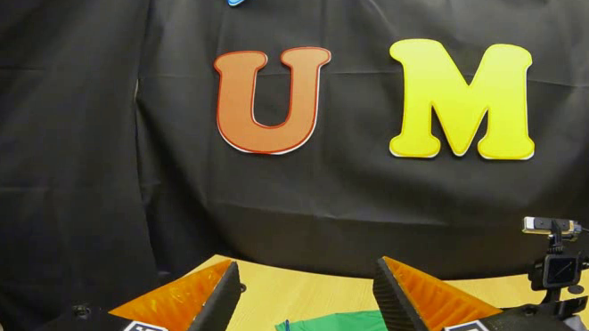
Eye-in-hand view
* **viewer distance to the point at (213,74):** 72.8 cm
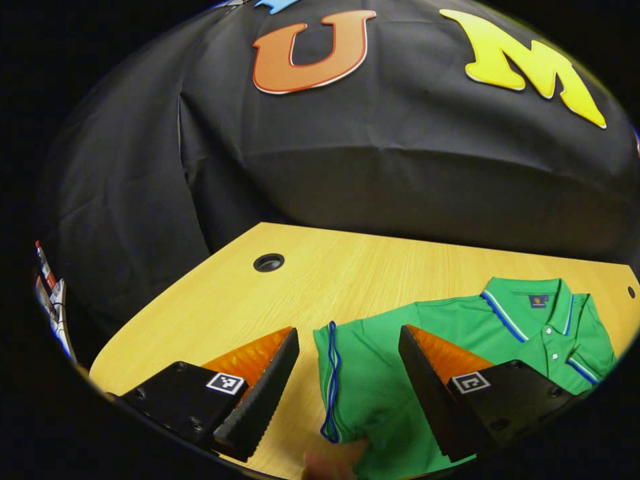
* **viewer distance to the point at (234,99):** 37.1 cm
